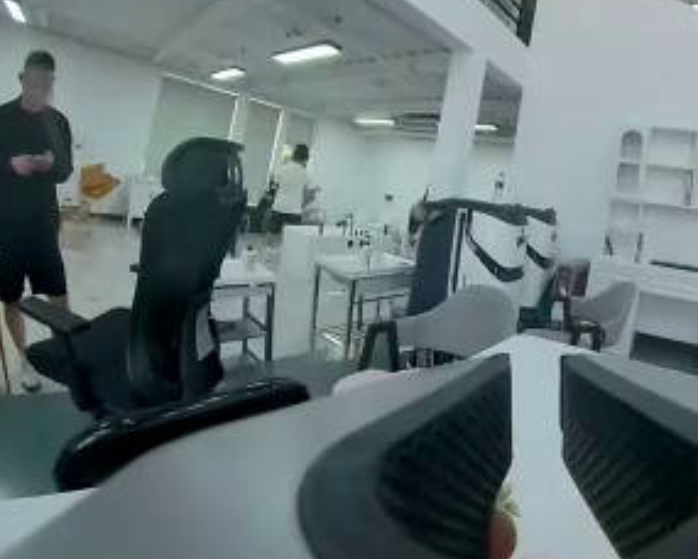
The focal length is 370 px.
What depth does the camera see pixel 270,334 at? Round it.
Close to 2.4m.
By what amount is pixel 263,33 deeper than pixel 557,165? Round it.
Just about 1.0m.
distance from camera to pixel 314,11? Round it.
The depth is 3.0m.
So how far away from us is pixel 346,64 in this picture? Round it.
Close to 4.2m.
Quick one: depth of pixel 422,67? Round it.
Pixel 422,67 sits about 3.5m away.
